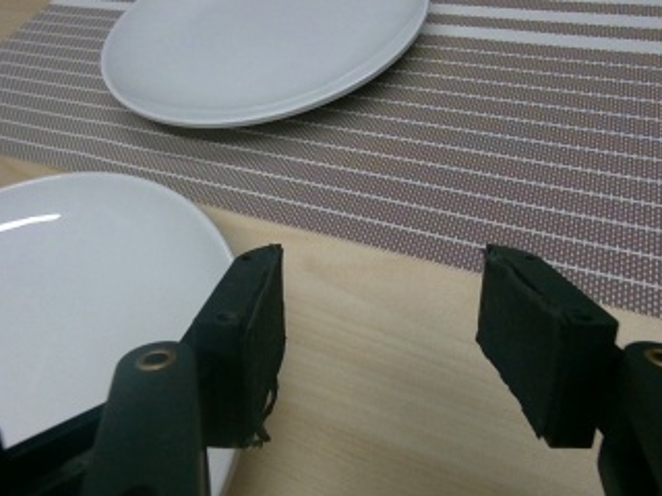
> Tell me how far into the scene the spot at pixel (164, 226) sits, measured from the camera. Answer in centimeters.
19.3 centimeters
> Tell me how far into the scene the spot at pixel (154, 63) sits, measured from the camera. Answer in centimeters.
28.4 centimeters
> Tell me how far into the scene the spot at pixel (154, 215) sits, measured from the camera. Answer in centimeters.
19.6 centimeters
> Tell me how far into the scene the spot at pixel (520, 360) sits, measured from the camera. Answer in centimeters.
7.9 centimeters
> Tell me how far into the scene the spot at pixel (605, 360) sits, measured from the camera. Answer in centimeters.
6.8 centimeters
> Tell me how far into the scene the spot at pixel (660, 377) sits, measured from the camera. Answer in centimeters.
6.1 centimeters
